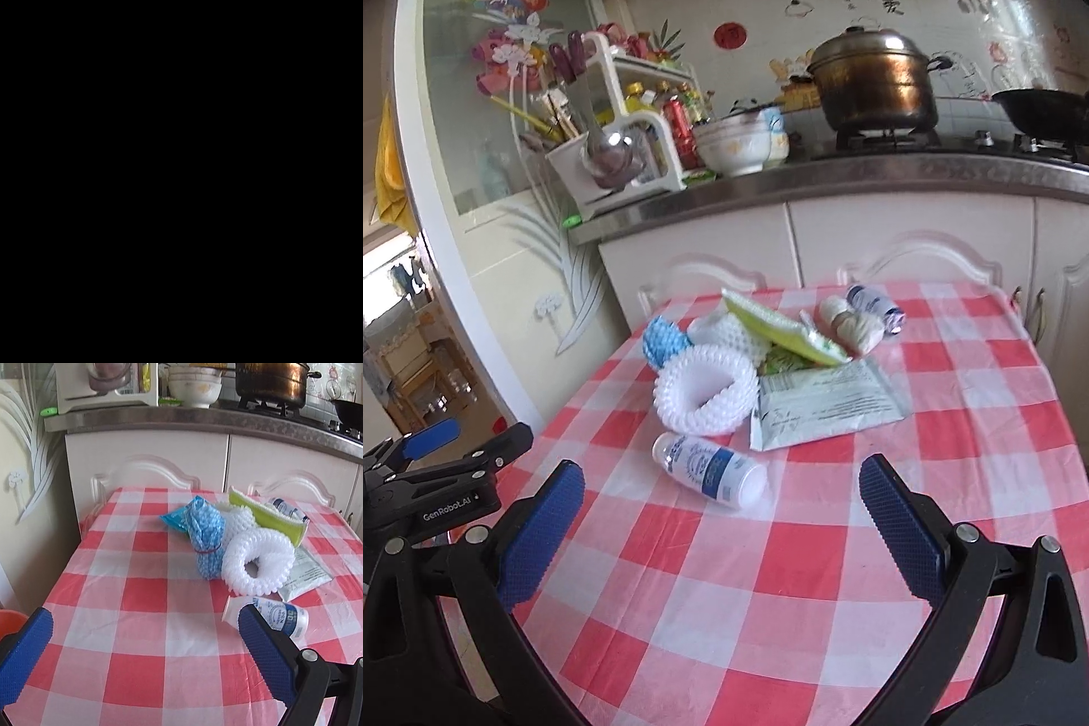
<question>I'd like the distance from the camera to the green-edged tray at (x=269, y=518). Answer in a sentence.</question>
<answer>The camera's distance to the green-edged tray at (x=269, y=518) comes out to 301 mm.</answer>
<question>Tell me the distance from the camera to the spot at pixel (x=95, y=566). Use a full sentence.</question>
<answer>The camera sees the spot at pixel (x=95, y=566) at a depth of 312 mm.</answer>
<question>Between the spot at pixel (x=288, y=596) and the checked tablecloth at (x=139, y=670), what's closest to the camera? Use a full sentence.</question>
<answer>Between the spot at pixel (x=288, y=596) and the checked tablecloth at (x=139, y=670), the lens is nearest to the checked tablecloth at (x=139, y=670).</answer>
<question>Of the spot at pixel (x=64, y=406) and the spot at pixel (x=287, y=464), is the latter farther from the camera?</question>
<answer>yes</answer>
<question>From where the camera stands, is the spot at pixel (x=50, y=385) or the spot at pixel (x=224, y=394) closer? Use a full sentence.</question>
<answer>The nearer to the camera, of the spot at pixel (x=50, y=385) and the spot at pixel (x=224, y=394), is the spot at pixel (x=50, y=385).</answer>
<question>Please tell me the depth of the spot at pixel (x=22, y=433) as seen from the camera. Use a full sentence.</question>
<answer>Measured from the camera, the spot at pixel (x=22, y=433) is 399 mm away.</answer>
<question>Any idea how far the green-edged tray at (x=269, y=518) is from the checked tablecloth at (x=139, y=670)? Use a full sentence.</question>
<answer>Measured in 3D, the distance from the green-edged tray at (x=269, y=518) to the checked tablecloth at (x=139, y=670) is 249 mm.</answer>
